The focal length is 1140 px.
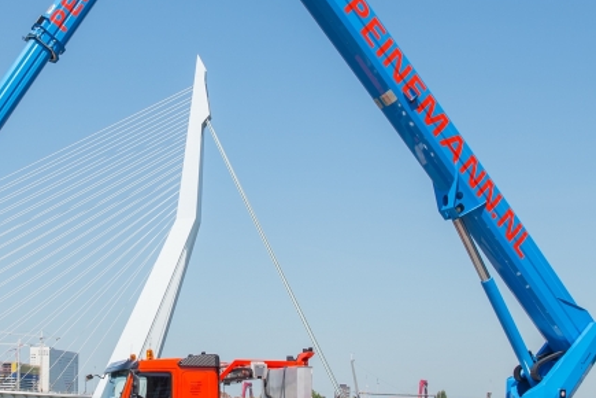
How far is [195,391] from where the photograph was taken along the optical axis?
19.6 m

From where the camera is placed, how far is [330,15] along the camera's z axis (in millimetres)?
22318

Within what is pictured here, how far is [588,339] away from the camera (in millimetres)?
22899

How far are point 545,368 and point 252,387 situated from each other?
5.80 metres

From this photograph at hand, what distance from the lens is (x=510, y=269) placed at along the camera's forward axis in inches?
895

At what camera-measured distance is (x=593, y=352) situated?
23018 millimetres

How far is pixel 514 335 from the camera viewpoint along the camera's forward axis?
2309 cm

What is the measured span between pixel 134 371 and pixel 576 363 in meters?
8.69

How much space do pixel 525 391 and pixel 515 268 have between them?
2449mm

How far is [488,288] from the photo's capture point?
75.0ft

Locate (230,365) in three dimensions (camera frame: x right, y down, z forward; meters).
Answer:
(-1.29, 3.17, 21.82)

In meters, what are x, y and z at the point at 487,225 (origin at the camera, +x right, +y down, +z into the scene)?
(3.62, 0.50, 22.52)

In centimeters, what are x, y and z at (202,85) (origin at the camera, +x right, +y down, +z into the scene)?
(-418, -494, 4930)

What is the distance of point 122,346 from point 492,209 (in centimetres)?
2188

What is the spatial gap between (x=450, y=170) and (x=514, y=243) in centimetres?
186

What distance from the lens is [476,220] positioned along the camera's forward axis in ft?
74.1

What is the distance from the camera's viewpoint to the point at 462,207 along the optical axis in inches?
887
